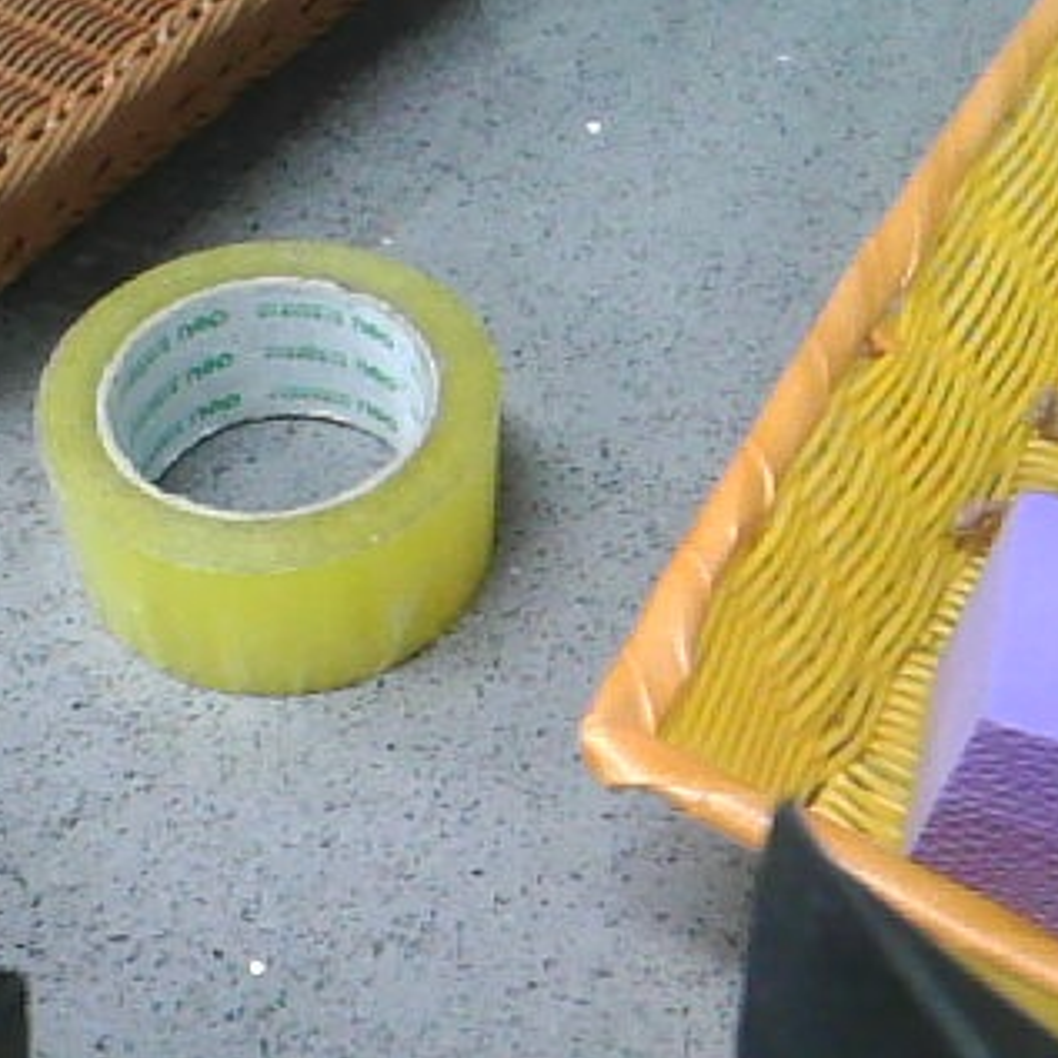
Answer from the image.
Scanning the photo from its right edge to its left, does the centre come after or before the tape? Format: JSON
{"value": "before"}

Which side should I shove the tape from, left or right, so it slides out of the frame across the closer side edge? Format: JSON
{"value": "right"}

